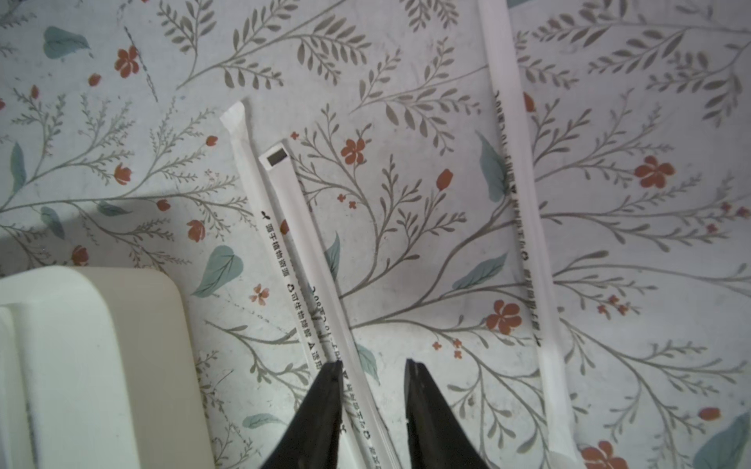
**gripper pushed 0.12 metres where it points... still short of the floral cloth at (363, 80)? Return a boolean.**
False

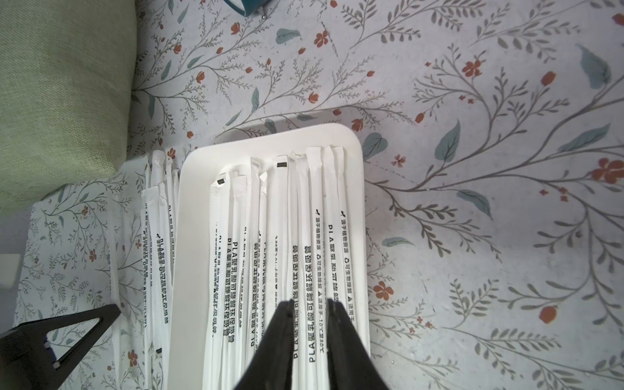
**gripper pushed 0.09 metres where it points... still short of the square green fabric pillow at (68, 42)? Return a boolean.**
True

